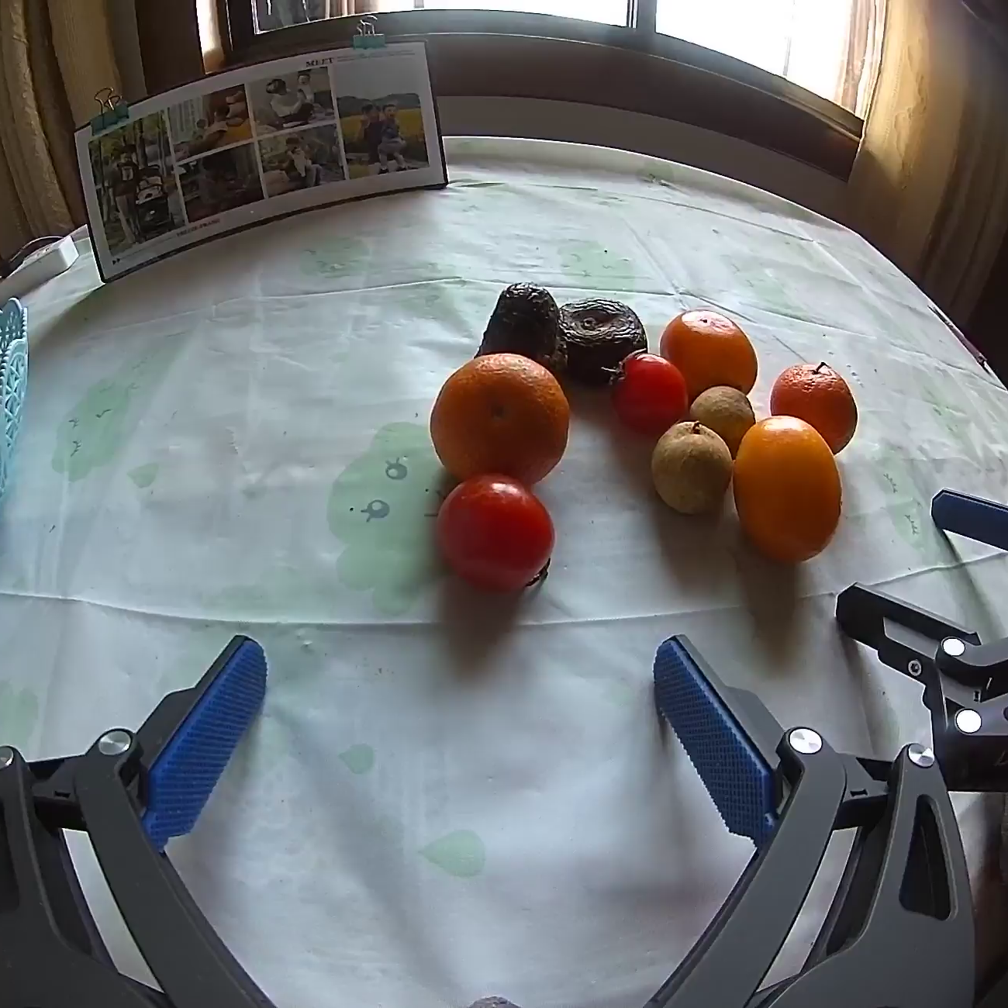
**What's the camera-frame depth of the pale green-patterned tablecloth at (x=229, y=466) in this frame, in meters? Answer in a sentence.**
From the viewpoint of this photo, the pale green-patterned tablecloth at (x=229, y=466) is 0.151 m away.

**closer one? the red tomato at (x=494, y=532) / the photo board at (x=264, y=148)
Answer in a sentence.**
In the comparison between the red tomato at (x=494, y=532) and the photo board at (x=264, y=148), the closer to the camera is the red tomato.

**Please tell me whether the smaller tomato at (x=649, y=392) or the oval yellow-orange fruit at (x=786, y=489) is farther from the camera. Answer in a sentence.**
Between the smaller tomato at (x=649, y=392) and the oval yellow-orange fruit at (x=786, y=489), the greater distance from the camera belongs to the smaller tomato.

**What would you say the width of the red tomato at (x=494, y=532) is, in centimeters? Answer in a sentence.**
Edge to edge, the red tomato at (x=494, y=532) spans 2.9 cm.

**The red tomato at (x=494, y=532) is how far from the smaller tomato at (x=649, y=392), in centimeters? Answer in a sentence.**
The red tomato at (x=494, y=532) lies at a distance from the smaller tomato at (x=649, y=392) of about 7.9 cm.

